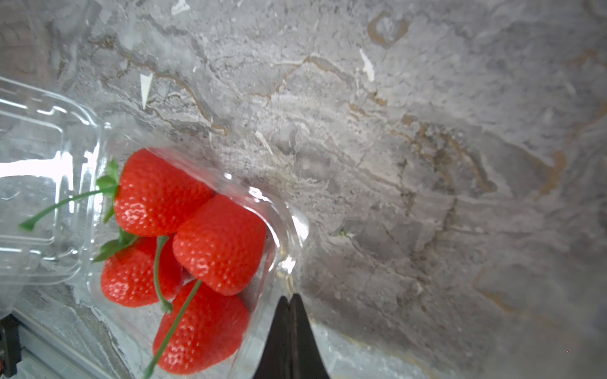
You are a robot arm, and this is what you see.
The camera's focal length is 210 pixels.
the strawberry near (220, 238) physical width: 1.6 inches
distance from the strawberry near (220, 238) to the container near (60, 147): 6.7 inches
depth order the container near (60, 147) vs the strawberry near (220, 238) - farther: the container
